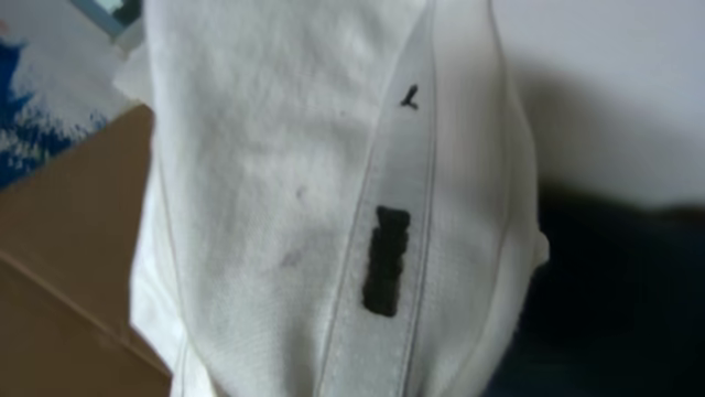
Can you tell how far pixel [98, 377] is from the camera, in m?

0.376 meters

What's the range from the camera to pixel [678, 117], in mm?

263 millimeters

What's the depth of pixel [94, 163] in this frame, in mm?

412 millimeters

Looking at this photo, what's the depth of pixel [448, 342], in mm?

98 millimeters

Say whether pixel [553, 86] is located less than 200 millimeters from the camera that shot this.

no

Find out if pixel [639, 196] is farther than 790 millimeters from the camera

no

